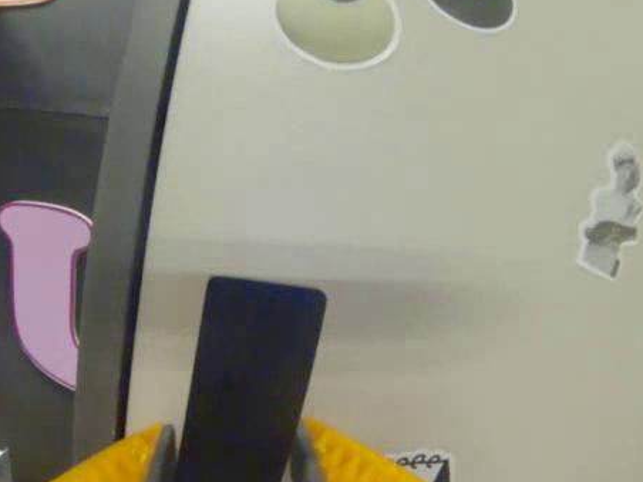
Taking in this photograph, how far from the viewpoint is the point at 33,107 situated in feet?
1.70

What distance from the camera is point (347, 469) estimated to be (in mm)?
103

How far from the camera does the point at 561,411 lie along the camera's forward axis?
0.16 meters

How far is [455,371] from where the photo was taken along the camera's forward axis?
14.9cm

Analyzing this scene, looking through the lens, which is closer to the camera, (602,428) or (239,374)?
(239,374)

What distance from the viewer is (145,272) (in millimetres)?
129

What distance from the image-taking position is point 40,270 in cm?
53.8

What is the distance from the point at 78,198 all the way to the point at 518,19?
0.56 meters

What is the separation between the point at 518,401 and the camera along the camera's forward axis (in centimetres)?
15.4

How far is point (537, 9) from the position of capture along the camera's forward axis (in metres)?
0.15

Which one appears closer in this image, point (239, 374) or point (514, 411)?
point (239, 374)

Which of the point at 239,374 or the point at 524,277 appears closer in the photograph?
the point at 239,374

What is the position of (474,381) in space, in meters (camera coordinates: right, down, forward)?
(0.055, 0.055, 0.151)

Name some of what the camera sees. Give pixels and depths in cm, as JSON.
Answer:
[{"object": "cream ball", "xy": [336, 16], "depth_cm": 14.0}, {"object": "cabinet door", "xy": [450, 282], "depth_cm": 14.8}]

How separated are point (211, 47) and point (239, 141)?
0.121 feet

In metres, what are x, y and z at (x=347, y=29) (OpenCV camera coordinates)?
(0.012, -0.080, 0.140)

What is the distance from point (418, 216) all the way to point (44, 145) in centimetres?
56.6

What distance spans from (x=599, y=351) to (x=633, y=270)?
40mm
